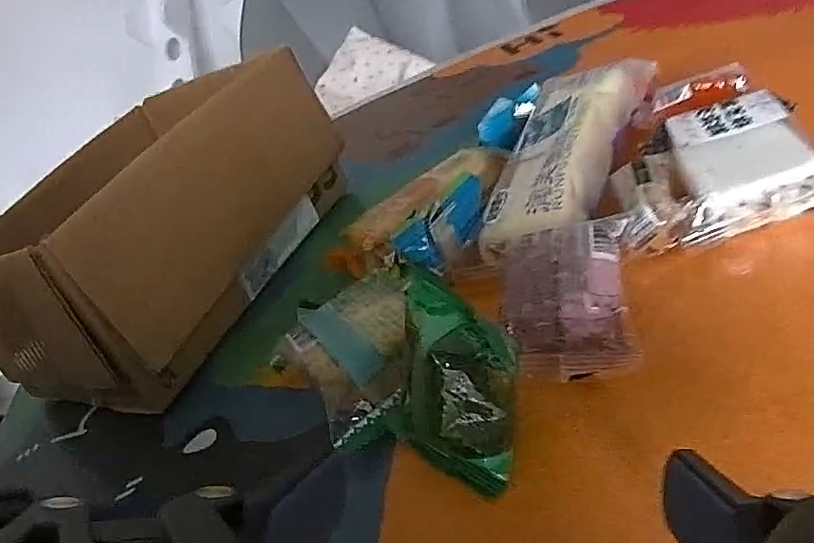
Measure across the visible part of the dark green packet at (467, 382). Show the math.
Actual span ≈ 3.3 cm
Edges: (403, 378), (515, 385)
Span in pixels = sqrt((515 - 403)^2 + (385 - 378)^2) = 112 px
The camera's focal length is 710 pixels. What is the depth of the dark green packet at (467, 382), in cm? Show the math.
Distance = focal length * actual span / span in pixels = 710 * 3.3 / 112 = 20.9 cm
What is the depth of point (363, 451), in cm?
23.6
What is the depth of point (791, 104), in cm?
32.7
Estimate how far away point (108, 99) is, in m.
1.849
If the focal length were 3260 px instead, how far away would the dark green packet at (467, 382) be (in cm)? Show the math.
Distance = focal length * actual span / span in pixels = 3260 * 3.3 / 112 = 96.1 cm
